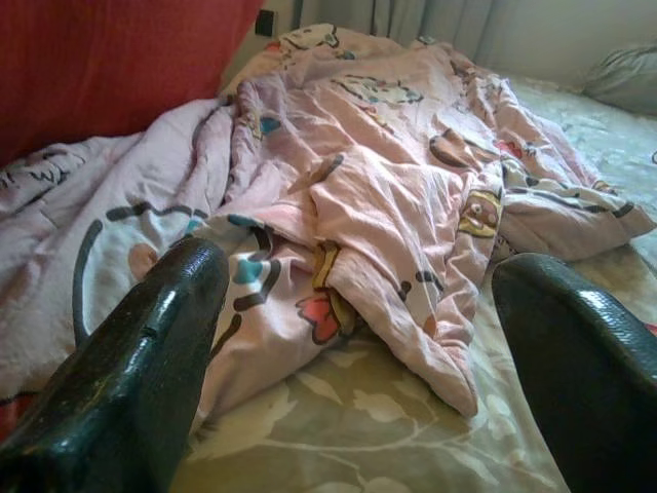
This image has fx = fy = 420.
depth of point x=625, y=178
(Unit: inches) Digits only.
34.3
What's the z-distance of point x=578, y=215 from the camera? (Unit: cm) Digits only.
51.8
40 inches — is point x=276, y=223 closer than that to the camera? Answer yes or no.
yes
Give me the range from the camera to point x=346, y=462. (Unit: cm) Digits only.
30.4
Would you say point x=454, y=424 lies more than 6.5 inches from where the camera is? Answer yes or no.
yes
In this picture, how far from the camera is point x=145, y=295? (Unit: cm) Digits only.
7.2
